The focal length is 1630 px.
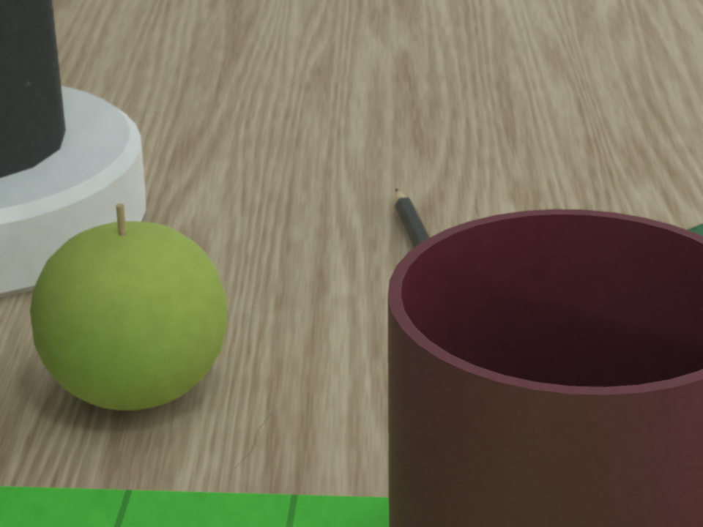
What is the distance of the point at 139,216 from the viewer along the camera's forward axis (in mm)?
633

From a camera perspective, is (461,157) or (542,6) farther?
(542,6)

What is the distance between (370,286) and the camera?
59.5 centimetres

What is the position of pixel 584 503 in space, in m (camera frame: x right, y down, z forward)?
(0.049, 0.050, 0.342)

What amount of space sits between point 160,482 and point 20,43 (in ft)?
0.607

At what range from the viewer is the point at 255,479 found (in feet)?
1.605

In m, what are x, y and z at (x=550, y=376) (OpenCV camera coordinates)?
(0.052, 0.029, 0.424)

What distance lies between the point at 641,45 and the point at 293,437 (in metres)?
0.381

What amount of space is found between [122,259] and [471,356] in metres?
0.132

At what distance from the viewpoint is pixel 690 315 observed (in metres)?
0.398

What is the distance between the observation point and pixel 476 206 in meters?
0.652

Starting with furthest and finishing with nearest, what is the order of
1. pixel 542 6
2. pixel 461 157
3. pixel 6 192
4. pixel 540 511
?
pixel 542 6 > pixel 461 157 > pixel 6 192 > pixel 540 511

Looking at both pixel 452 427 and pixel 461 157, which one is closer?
pixel 452 427

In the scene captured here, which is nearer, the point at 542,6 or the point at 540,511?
the point at 540,511

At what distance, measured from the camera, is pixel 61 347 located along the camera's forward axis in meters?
0.496

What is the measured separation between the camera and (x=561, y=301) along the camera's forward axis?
1.357 ft

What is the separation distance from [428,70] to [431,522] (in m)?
0.448

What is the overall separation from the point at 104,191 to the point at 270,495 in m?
0.167

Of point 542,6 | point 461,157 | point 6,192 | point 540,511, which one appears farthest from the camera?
point 542,6

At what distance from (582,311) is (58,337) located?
0.556 feet

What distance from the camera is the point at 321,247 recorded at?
2.043ft

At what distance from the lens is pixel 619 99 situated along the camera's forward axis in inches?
29.51

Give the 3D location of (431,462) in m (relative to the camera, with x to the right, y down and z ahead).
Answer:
(0.018, 0.044, 0.357)
